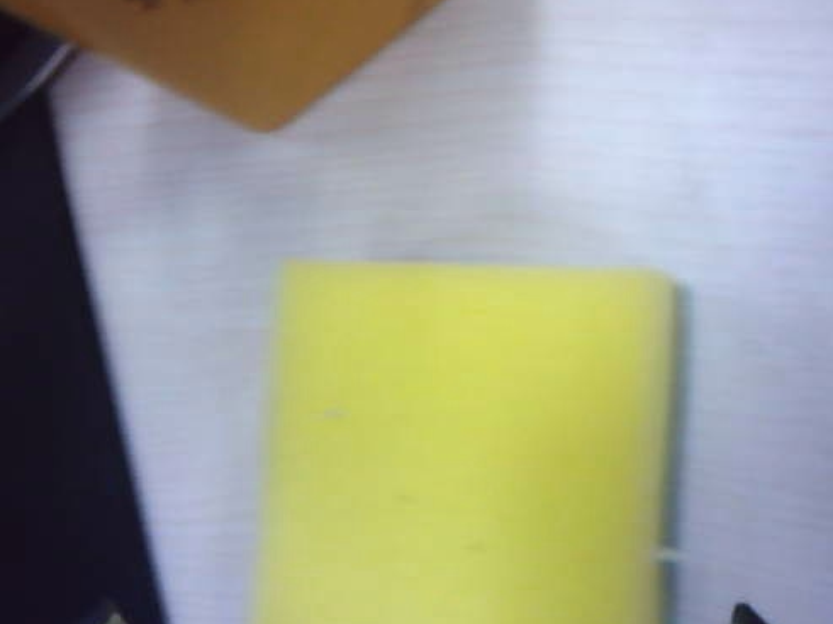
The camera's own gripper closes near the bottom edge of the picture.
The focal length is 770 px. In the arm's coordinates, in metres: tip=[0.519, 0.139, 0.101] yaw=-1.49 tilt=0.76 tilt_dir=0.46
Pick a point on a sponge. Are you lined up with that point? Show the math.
Sponge: pixel (462, 497)
Going straight down, the gripper lands at: (491, 582)
Error right in the picture ≈ -0.004 m
Error up in the picture ≈ 0.012 m
Picture right, in the arm's axes = (cos(yaw), sin(yaw)) = (cos(-1.49), sin(-1.49)) = (0.081, -0.997)
Picture up, in the arm's axes = (-sin(yaw), cos(yaw)) = (0.997, 0.081)
Move = error right * picture right + error up * picture up = -0.004 * (0.081, -0.997) + 0.012 * (0.997, 0.081) = (0.012, 0.005) m
Goal = tip + move = (0.519, 0.139) + (0.012, 0.005) = (0.531, 0.144) m
Distance to move = sqrt(0.012^2 + 0.005^2) = 0.013 m
Lined up (within 0.02 m)? 0.013 < 0.02, so yes
